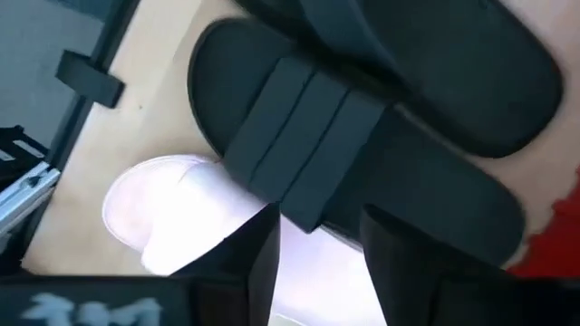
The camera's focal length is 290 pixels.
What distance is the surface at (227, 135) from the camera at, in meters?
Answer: 0.211 meters
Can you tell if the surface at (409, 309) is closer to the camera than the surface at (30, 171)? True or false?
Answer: True
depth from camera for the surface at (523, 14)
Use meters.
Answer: 0.211 meters
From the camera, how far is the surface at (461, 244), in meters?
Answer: 0.215 meters
